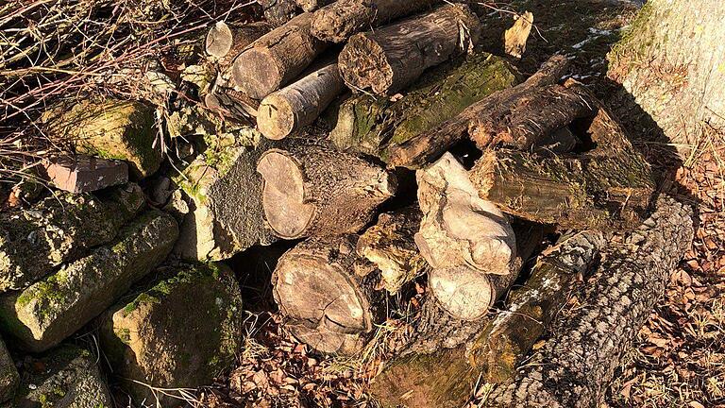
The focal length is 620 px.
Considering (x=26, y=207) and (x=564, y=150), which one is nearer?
(x=26, y=207)

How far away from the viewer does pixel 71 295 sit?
339cm

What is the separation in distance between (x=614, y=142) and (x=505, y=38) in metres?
1.29

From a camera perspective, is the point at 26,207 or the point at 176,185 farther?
the point at 176,185

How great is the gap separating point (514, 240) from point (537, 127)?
823 mm

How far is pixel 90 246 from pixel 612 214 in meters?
3.20

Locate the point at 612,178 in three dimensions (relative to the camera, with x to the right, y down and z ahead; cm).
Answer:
(161, -17, 402)

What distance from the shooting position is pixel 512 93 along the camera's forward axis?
4227 millimetres

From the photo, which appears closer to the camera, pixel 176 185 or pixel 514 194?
pixel 514 194

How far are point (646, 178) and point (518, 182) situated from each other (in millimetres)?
1279

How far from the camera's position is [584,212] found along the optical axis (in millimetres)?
3801

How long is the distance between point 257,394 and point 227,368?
0.32m

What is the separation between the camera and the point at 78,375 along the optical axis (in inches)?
135

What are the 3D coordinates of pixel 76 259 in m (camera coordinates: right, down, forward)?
(-1.60, 0.31, 3.49)

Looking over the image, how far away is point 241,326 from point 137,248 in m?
0.97

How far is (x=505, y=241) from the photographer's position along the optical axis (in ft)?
11.2

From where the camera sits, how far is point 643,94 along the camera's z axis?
17.4 feet

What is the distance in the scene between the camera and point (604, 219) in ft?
12.9

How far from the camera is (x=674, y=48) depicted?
5.14 m

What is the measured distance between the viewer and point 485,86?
4.35 meters

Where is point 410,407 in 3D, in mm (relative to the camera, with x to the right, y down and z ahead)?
(272, 1162, 3553)
